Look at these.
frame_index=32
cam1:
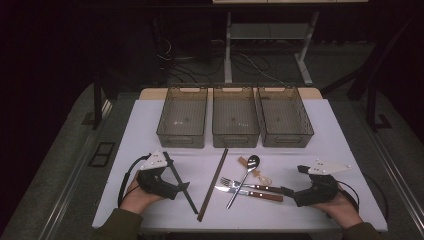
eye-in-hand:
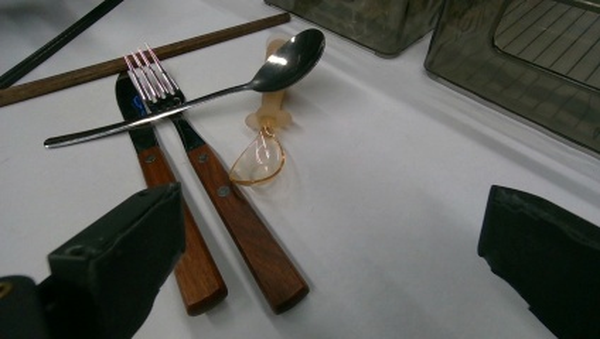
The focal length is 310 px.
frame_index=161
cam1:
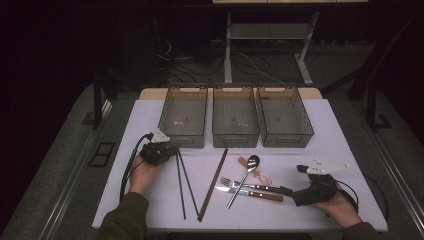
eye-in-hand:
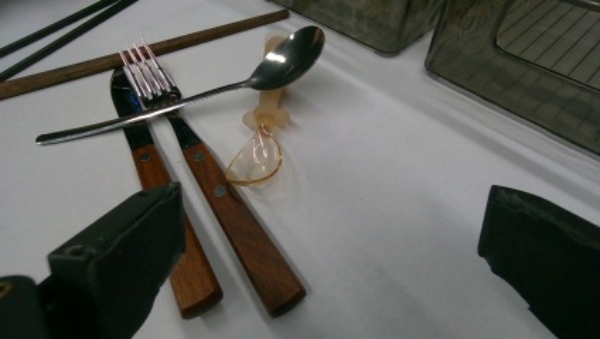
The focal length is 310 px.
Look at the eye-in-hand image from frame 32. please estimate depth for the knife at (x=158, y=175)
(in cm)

In camera coordinates, the knife at (x=158, y=175) has a depth of 15.7cm.

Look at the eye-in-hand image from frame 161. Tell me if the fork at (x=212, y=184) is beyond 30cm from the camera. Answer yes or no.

No

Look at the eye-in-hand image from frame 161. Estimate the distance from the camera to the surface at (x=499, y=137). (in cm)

The surface at (x=499, y=137) has a depth from the camera of 16.3cm.

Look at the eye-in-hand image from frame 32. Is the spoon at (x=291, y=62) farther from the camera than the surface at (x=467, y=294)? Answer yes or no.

Yes

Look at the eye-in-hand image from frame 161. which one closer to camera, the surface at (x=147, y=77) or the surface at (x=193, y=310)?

Of the surface at (x=147, y=77) and the surface at (x=193, y=310), nearest the camera position is the surface at (x=193, y=310).

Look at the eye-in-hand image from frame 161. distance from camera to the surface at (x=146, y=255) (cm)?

The surface at (x=146, y=255) appears at a camera distance of 6.6cm.

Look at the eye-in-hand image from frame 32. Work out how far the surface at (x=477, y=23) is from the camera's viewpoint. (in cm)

The depth at the surface at (x=477, y=23) is 16.1cm.

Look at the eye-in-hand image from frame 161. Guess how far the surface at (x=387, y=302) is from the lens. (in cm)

The depth at the surface at (x=387, y=302) is 11.9cm.

